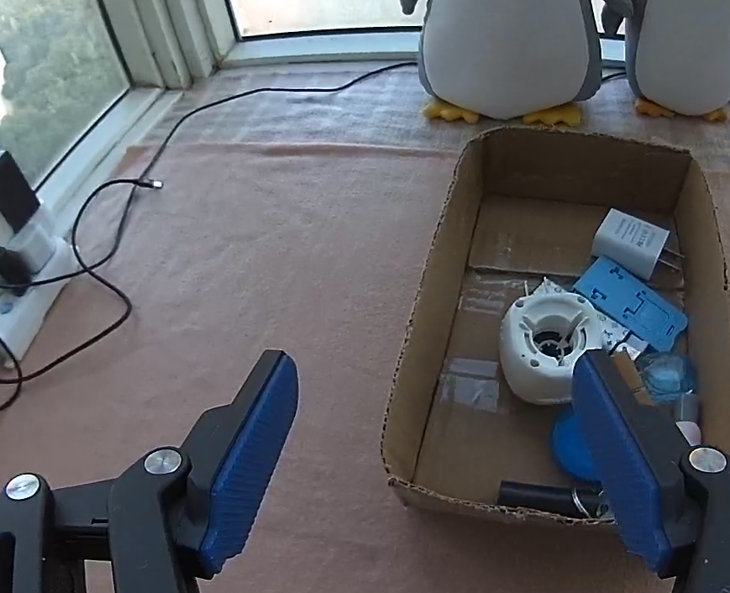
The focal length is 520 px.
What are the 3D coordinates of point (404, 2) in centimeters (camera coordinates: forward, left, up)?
(44.2, -3.2, 28.0)

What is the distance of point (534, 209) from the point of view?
0.38 meters

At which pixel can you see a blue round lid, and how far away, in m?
(568,443), 0.254 m

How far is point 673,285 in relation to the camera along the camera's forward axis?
0.31 meters

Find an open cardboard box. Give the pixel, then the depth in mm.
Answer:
(438, 270), 304 mm

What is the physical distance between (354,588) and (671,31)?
0.50m

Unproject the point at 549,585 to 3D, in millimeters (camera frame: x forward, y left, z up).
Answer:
(228, -88, -153)

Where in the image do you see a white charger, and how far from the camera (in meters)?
[631,241], 0.308 meters

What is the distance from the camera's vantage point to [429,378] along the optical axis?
295 mm

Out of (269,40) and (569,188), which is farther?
(269,40)

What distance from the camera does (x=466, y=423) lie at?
289 mm

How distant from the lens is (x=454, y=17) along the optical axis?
405 millimetres

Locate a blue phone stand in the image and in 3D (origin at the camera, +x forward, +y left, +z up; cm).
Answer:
(631, 308), at (30.0, -16.8, -1.2)

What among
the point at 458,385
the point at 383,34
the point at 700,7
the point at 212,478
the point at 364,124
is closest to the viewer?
the point at 212,478

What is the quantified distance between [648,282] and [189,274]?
1.143 ft

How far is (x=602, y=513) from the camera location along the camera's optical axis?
231mm

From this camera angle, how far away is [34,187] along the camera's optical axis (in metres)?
0.48

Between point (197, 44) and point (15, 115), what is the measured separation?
258mm

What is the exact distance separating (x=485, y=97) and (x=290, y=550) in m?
0.40

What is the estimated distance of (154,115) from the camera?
1.922 ft

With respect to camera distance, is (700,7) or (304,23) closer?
(700,7)
